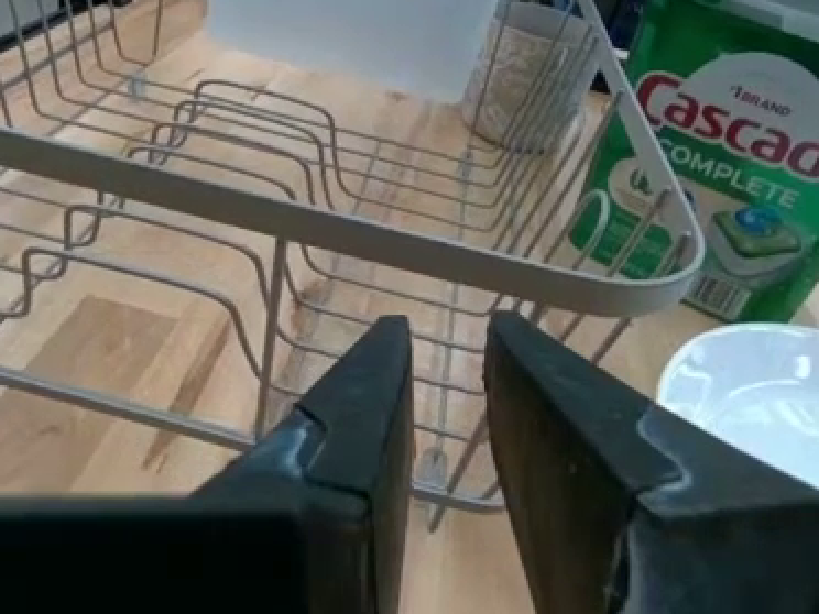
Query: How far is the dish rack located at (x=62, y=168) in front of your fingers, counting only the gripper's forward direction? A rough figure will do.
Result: 6 centimetres
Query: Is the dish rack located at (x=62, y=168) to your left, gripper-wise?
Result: yes
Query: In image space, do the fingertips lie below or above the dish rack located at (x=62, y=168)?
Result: below
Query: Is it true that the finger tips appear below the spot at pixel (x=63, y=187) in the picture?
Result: yes
